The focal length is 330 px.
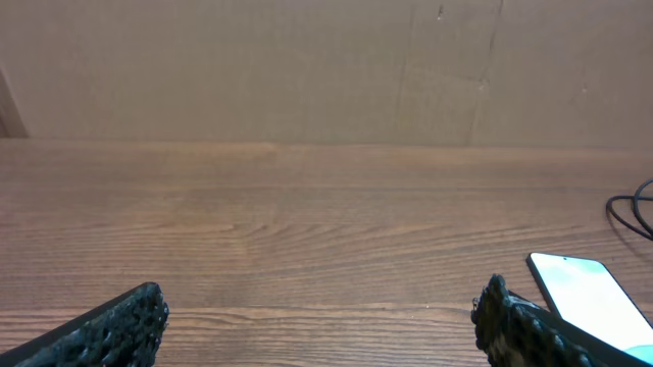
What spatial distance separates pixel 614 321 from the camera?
28.7cm

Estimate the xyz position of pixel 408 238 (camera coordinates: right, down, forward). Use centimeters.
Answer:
(9.5, 6.3, 39.0)

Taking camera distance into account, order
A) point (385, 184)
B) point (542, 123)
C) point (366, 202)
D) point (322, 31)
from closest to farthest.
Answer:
point (366, 202) → point (385, 184) → point (322, 31) → point (542, 123)

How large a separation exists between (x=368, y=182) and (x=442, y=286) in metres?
0.207

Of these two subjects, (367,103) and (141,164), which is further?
(367,103)

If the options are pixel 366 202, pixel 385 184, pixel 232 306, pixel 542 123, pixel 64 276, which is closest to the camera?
pixel 232 306

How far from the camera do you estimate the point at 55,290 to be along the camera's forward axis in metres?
0.306

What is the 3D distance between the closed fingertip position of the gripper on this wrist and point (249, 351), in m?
0.201

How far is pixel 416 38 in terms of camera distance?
0.549 metres

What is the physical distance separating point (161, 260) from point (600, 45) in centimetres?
75.2

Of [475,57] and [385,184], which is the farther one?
[475,57]

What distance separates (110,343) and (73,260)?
0.344 meters

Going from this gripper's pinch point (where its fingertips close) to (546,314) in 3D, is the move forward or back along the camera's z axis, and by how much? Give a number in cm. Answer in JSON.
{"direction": "back", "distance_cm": 2.2}

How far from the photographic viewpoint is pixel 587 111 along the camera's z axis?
0.622 m

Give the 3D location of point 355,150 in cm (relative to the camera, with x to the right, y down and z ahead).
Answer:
(5.1, -6.1, 59.8)

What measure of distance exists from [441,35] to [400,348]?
491 mm

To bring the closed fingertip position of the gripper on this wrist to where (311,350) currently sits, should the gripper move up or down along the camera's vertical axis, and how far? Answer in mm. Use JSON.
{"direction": "down", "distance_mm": 99}

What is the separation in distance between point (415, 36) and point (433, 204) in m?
0.289

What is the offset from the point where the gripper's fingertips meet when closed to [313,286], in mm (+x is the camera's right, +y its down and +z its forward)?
(-12, 65, 224)

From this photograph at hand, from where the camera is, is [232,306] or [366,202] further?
[366,202]

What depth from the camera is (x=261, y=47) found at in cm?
54.5

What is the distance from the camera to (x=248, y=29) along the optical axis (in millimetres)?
531

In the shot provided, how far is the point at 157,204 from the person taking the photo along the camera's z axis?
1.417ft

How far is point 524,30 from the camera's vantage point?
0.550m

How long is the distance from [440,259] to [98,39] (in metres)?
0.606

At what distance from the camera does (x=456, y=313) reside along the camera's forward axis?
0.298 metres

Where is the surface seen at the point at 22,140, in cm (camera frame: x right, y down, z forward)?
(-54.6, -7.9, 58.9)
